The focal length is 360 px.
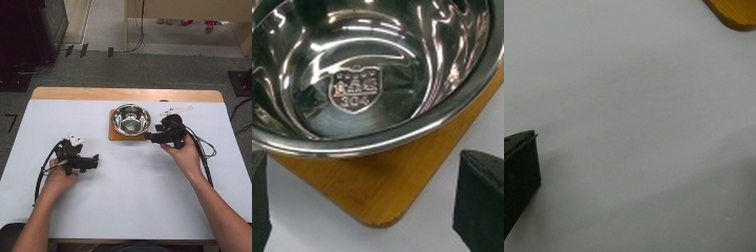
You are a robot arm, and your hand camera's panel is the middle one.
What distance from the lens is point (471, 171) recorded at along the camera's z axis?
0.094 metres

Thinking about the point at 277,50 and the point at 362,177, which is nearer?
the point at 362,177

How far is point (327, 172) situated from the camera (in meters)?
0.175

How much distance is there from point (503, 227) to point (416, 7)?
0.146 metres

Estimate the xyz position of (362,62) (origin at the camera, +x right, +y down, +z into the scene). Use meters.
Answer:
(-0.009, -0.035, 0.208)

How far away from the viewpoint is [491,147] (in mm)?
178

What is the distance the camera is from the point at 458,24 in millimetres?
183

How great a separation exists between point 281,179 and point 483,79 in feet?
0.344

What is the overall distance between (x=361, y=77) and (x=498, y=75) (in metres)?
0.071

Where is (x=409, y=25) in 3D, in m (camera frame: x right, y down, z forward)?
(0.016, -0.054, 0.205)

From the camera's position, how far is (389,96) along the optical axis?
0.195 meters

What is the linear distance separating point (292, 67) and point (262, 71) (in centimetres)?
1.9

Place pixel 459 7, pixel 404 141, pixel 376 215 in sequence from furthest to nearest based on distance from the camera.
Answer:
pixel 459 7 → pixel 376 215 → pixel 404 141

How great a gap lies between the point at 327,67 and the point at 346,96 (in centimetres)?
2.2

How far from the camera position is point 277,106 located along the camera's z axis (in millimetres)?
187

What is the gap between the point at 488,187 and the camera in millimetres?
87

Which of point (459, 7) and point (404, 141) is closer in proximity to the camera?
point (404, 141)

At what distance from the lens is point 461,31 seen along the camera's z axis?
179 mm

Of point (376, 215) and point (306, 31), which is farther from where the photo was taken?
point (306, 31)

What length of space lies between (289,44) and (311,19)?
0.019 m

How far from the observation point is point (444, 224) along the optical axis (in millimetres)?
160

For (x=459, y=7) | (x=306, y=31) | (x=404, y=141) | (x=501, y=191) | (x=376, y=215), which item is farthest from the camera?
(x=306, y=31)

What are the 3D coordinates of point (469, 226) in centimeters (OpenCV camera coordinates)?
(2.3, 2.6, 9.6)
